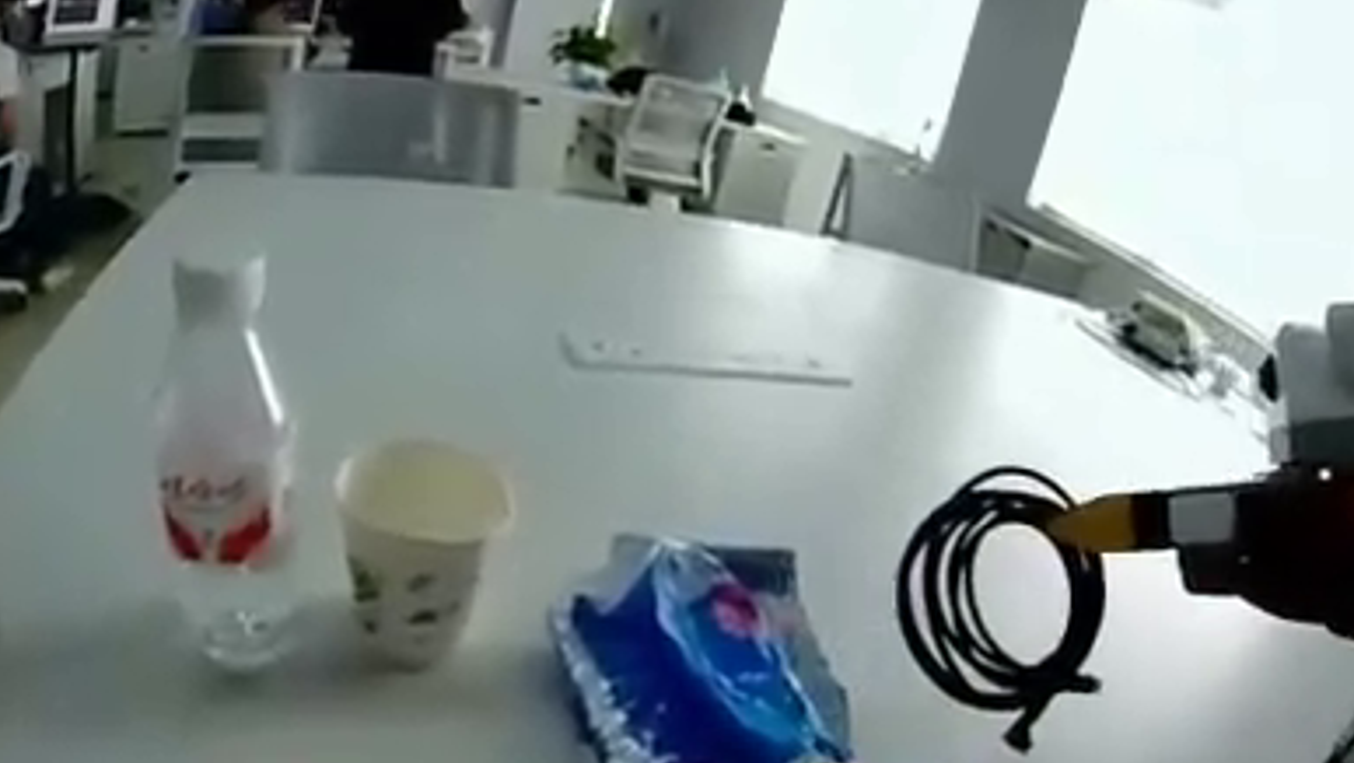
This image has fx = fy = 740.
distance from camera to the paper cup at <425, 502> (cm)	32
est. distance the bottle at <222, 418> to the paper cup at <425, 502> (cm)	11
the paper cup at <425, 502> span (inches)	4
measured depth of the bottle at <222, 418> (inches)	9
